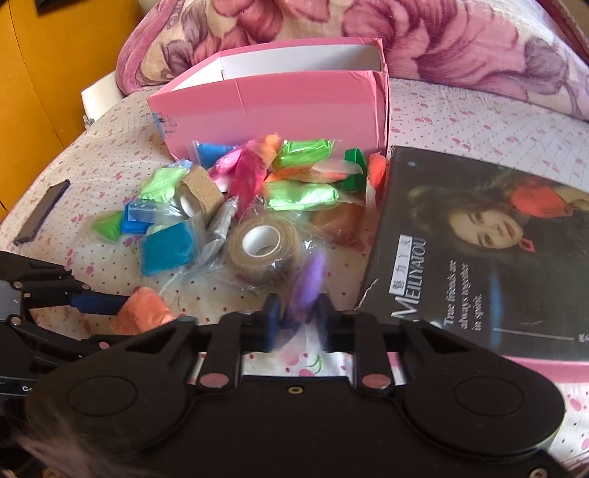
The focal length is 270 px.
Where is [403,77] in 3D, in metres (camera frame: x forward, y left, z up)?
(0.465, -0.222, 0.330)

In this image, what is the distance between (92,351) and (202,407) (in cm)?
12.4

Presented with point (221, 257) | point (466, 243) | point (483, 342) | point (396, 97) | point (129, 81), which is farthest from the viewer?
point (129, 81)

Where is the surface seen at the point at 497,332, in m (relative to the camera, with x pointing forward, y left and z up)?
(0.114, -0.111, -0.053)

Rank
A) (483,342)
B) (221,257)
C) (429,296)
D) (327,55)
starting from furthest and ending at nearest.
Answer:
(327,55) → (221,257) → (429,296) → (483,342)

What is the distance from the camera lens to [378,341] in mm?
74

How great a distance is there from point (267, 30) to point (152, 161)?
1.306 ft

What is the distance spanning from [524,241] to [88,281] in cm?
39.5

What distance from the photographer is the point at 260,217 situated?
210 millimetres

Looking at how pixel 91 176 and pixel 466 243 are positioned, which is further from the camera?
pixel 91 176

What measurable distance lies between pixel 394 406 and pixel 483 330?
0.354ft

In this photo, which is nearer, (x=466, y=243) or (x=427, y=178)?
(x=466, y=243)

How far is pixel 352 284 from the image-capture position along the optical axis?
0.626ft

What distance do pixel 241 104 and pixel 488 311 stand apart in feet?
0.923

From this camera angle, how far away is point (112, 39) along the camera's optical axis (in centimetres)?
90.0

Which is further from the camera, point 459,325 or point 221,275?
point 221,275

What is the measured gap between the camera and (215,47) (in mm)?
561

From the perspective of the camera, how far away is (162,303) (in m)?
0.191

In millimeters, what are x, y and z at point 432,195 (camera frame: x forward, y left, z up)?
(198, -109, 33)

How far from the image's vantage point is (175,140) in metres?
0.319

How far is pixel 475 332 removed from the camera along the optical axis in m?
0.118

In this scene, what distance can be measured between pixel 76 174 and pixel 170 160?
0.891 feet

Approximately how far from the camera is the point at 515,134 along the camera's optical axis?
0.305m
